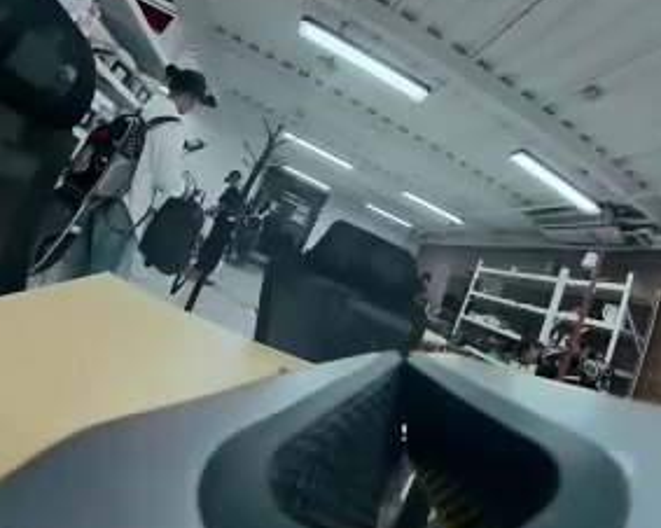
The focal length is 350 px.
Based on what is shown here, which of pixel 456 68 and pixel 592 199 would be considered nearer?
pixel 456 68

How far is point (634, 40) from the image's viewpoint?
963mm

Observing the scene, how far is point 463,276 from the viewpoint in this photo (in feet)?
12.457

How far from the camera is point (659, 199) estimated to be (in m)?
1.950

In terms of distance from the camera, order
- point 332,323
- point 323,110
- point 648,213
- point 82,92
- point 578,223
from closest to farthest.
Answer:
point 82,92, point 332,323, point 648,213, point 578,223, point 323,110

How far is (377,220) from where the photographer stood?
3.854m

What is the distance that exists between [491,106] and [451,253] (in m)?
2.407

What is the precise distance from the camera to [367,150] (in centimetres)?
326.7

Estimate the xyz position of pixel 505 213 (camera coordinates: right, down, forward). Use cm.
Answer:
(171.5, -45.7, 317.9)

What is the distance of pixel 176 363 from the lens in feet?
1.545

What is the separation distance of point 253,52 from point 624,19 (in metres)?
2.824

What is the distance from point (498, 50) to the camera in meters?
1.486

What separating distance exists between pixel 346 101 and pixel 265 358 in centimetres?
280.2

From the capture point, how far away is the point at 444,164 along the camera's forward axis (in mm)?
3059

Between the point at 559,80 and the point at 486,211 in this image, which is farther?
the point at 486,211

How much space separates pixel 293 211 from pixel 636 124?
3.088 metres

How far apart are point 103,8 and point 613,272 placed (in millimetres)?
4110

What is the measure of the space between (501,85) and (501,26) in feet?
1.414

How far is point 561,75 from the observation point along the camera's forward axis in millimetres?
1418

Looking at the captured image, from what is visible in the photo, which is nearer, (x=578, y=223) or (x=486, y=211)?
(x=578, y=223)

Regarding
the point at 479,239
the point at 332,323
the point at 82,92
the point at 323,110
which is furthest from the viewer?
the point at 479,239

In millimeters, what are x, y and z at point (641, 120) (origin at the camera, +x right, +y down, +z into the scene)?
(1697, -735, 1366)

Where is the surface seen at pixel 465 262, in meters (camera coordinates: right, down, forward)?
(1.530, 0.021, 3.862)
